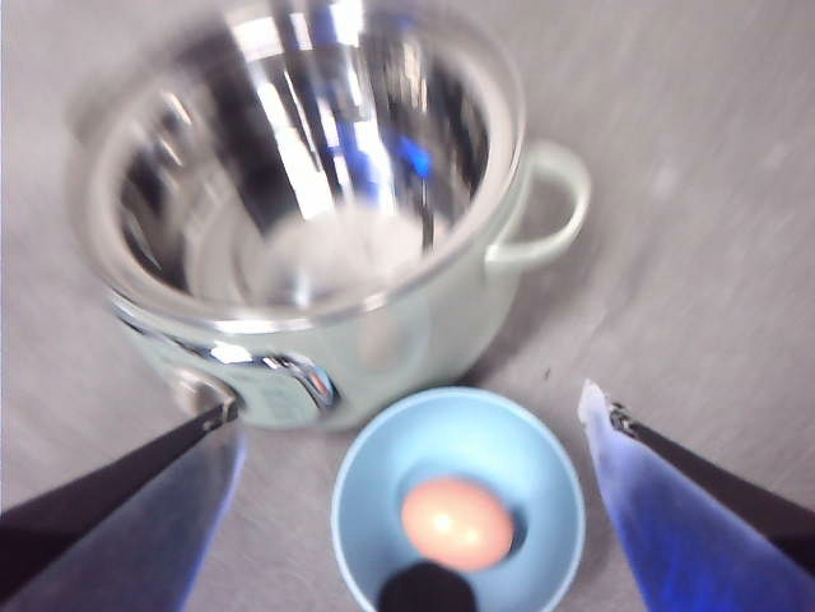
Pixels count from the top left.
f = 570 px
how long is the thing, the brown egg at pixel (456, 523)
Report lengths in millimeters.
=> 59 millimeters
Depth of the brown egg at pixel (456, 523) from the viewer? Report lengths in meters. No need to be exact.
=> 0.29 meters
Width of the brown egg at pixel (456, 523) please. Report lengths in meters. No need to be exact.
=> 0.04 meters
